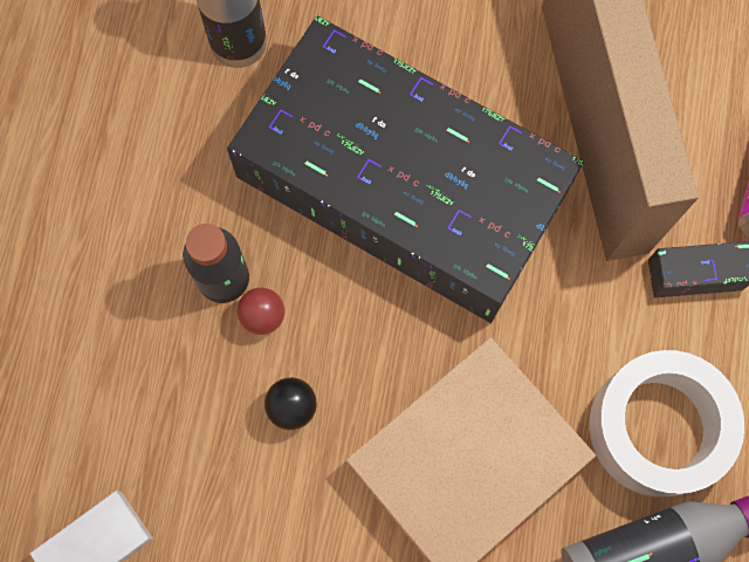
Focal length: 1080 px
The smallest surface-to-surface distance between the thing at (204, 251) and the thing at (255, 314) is 0.007m.
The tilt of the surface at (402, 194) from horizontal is 0 degrees.
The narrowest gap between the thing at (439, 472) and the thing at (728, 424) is 0.007m.
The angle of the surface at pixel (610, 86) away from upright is 1 degree.
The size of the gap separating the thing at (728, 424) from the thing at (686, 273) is 0.055m.
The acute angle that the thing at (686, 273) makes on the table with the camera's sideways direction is 5 degrees.
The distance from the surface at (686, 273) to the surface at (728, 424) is 0.129m.
